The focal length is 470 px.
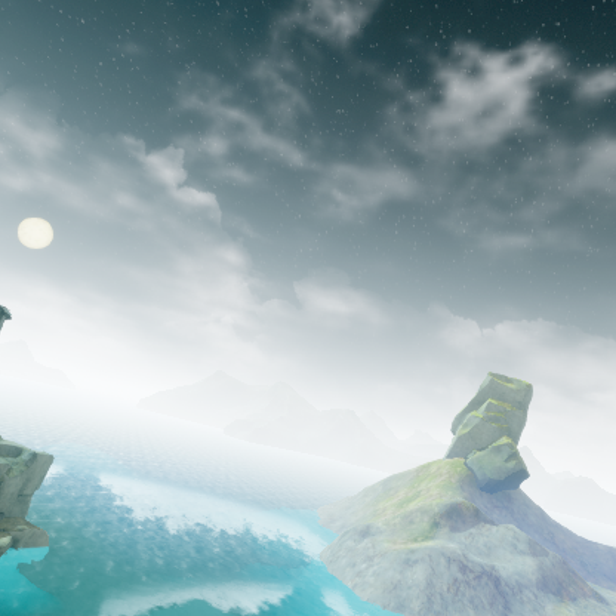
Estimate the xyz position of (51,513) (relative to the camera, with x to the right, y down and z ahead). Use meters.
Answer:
(-39.62, 31.69, 72.94)

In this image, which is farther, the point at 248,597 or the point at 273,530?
the point at 273,530

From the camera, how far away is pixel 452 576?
38.0 meters

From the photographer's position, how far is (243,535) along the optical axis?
67898mm

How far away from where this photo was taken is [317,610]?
37122 mm

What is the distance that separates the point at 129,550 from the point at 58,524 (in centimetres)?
1709

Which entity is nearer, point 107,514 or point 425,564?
point 425,564

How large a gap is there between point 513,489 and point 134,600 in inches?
1855

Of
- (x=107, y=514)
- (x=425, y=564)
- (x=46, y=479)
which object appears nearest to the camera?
(x=425, y=564)

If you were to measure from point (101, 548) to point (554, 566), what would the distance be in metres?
49.3

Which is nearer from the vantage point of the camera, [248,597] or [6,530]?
[6,530]

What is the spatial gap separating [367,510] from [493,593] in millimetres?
28539

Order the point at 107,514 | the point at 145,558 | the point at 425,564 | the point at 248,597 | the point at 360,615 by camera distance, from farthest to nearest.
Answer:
1. the point at 107,514
2. the point at 145,558
3. the point at 248,597
4. the point at 425,564
5. the point at 360,615

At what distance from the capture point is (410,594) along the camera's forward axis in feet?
122

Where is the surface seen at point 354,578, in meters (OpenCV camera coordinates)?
(3.88, 22.79, 40.38)

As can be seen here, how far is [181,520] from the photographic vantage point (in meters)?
70.4

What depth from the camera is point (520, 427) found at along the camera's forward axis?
6742 cm

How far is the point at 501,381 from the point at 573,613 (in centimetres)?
3765

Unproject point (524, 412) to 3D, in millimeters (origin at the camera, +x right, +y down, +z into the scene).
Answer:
(31170, 15145, 69097)

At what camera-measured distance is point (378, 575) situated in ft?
129

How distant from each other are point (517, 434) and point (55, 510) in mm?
70503

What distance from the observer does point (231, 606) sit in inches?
1662

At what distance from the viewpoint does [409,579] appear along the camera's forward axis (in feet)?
126
